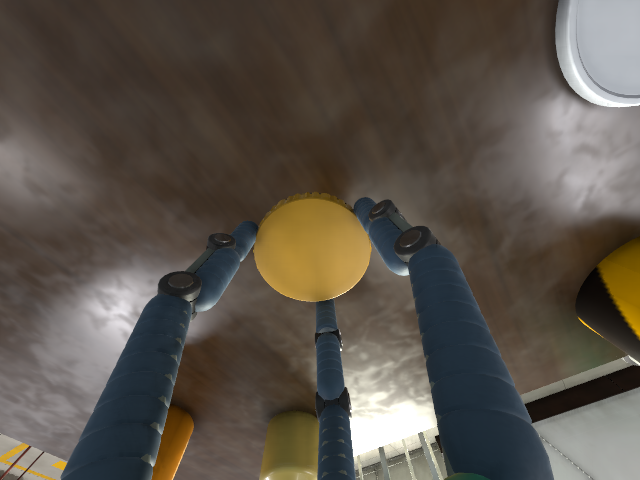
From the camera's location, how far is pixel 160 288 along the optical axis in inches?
3.31

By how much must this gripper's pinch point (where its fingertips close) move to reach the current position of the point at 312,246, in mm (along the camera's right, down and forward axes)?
(0, -6, -6)

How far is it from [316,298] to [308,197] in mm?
81

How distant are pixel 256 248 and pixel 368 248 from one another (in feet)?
0.262

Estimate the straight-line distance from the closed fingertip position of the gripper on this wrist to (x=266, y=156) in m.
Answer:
0.093

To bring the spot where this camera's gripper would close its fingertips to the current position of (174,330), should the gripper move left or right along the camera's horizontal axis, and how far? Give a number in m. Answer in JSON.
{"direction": "left", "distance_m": 0.042}

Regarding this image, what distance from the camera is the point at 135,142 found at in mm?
183

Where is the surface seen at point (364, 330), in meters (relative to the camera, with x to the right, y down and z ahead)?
(0.054, 0.109, 0.274)

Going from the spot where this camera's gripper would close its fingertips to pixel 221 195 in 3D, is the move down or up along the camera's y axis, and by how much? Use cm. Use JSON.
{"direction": "up", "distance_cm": 5.1}

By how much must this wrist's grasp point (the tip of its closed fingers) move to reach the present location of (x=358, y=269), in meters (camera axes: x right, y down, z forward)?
(0.034, 0.011, 0.003)

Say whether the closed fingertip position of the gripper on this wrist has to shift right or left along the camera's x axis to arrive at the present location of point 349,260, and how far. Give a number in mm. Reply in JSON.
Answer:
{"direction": "right", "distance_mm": 27}

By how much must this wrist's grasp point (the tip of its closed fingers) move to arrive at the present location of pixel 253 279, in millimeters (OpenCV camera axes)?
(-65, 31, 74)

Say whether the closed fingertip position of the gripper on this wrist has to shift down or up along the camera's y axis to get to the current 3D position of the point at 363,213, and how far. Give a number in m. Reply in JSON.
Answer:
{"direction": "up", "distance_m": 0.027}

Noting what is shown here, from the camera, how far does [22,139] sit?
181 mm

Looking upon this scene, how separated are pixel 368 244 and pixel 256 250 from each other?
0.080 metres

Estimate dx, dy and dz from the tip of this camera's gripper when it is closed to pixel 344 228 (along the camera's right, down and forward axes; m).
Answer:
(0.022, -0.019, -0.011)

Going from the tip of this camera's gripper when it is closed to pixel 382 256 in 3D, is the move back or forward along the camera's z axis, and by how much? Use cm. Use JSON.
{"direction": "back", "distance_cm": 6.9}

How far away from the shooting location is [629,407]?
4.412 feet

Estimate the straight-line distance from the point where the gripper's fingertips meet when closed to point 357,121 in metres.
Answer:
0.112

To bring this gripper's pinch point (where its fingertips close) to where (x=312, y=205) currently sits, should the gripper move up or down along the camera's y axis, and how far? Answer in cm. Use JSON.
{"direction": "up", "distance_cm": 3.4}
